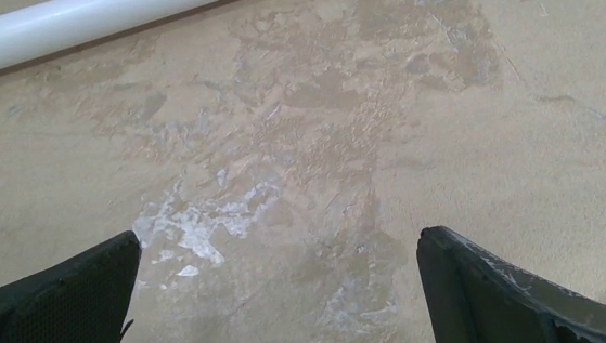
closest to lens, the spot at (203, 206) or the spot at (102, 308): spot at (102, 308)
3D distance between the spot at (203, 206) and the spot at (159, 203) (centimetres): 2.0
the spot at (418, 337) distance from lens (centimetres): 17.8
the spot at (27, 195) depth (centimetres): 21.8
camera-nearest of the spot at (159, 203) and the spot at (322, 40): spot at (159, 203)
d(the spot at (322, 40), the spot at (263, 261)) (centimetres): 12.9
